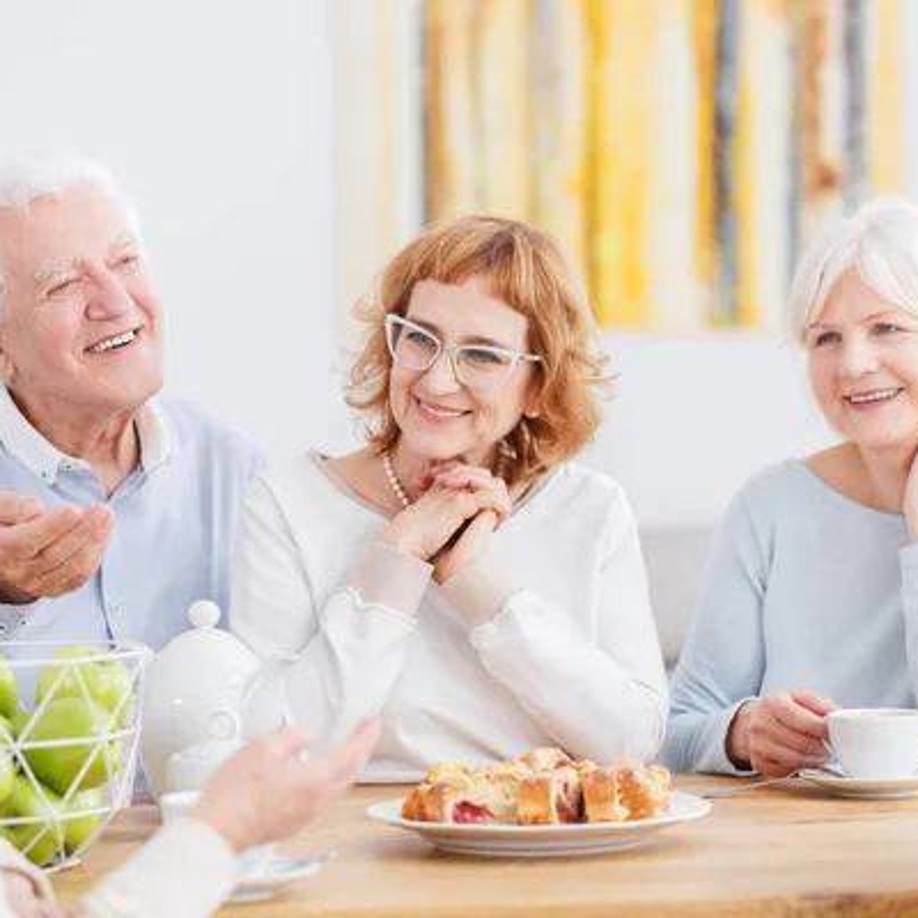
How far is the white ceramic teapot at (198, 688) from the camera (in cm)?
265.0
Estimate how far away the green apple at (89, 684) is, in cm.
241.9
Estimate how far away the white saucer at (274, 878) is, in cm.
234.9
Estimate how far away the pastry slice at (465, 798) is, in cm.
249.0
